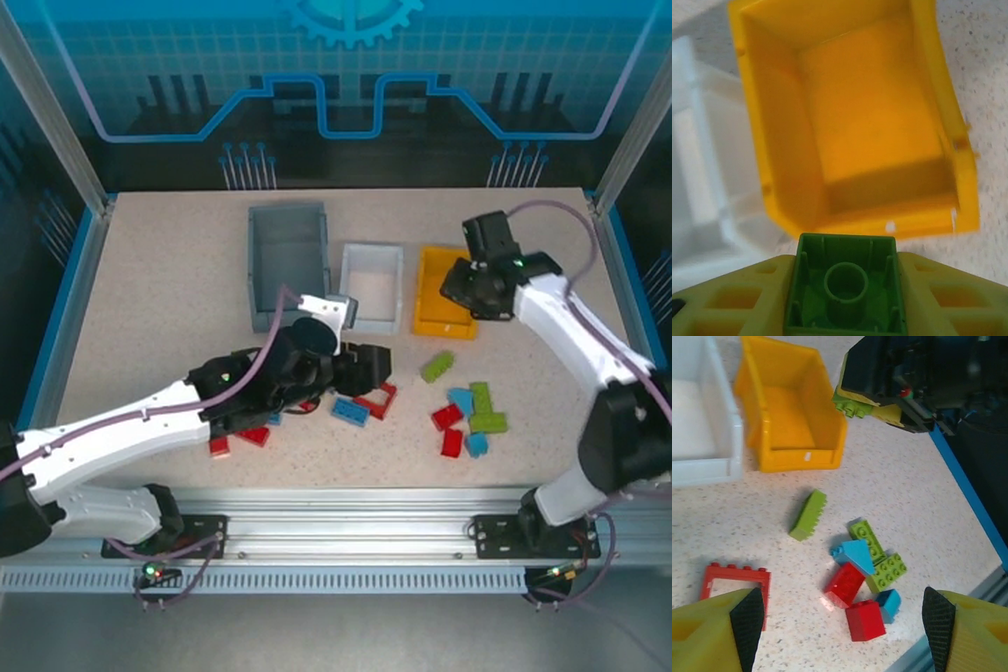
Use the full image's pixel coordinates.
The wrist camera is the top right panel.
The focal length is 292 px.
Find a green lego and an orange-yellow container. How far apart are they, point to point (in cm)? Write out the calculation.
Green lego: at (846, 284), depth ≈ 9.5 cm
Orange-yellow container: at (854, 113), depth ≈ 23.8 cm
Offset in the image plane ≈ 8.0 cm
Depth offset = 23.8 − 9.5 = 14.3 cm
Straight-line distance = √(offset in the image plane² + depth offset²) = √(8.0² + 14.3²) = 16.4 cm
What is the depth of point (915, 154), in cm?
22.4
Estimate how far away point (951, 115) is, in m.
0.145
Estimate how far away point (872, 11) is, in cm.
21.3
